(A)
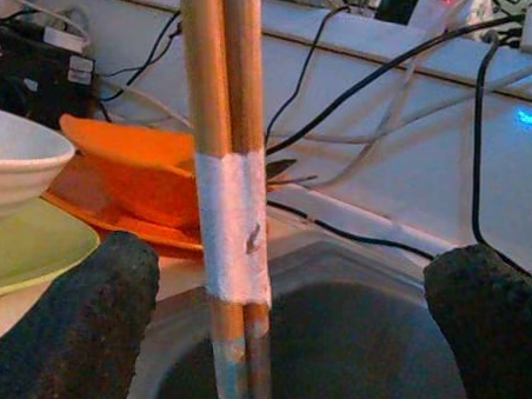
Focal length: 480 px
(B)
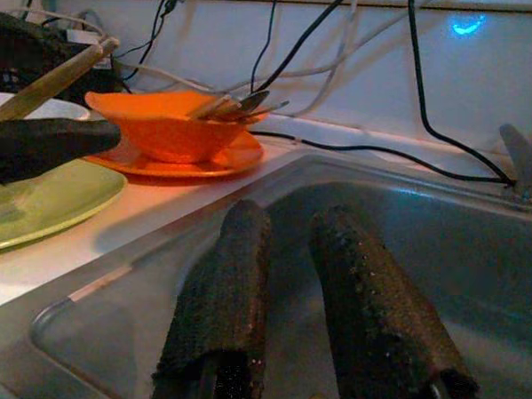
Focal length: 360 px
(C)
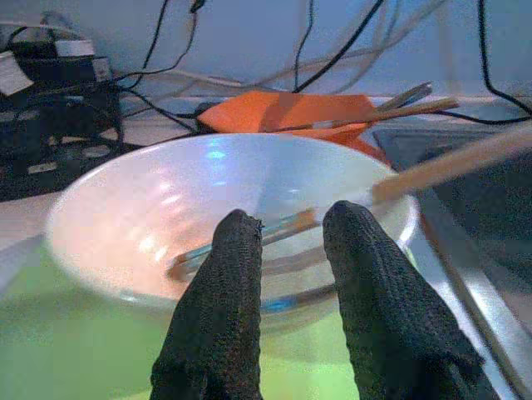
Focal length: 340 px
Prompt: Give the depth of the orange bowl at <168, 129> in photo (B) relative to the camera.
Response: The camera is 0.332 m from the orange bowl at <168, 129> in photo (B).

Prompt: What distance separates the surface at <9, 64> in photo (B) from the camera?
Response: It's roughly 0.158 m from the lens.

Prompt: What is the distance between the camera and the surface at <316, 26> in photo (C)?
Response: Roughly 0.470 m.

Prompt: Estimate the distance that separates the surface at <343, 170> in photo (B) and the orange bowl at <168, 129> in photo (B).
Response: About 0.216 m apart.

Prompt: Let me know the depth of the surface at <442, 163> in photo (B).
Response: Close to 0.455 m.

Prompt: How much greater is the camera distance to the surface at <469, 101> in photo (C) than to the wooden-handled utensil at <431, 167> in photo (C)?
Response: Around 0.361 m, I think.

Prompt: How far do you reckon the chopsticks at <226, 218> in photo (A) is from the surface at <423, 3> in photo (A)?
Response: roughly 0.548 m

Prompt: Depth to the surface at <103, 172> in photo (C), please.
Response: That's 0.186 m.

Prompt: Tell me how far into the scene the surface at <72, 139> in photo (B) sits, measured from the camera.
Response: I'd say 0.165 m.

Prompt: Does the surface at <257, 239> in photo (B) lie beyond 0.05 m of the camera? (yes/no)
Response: Yes.

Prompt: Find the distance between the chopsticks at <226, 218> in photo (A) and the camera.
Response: Looks like 0.084 m.

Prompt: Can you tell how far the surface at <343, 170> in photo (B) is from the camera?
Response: Somewhere near 0.438 m.

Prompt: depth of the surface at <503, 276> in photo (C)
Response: Its depth is about 0.215 m.

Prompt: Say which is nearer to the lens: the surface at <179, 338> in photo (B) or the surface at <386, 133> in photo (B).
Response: The surface at <179, 338> in photo (B) is closer.

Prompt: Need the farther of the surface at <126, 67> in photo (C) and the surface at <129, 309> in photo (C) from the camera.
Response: The surface at <126, 67> in photo (C), I'd say.

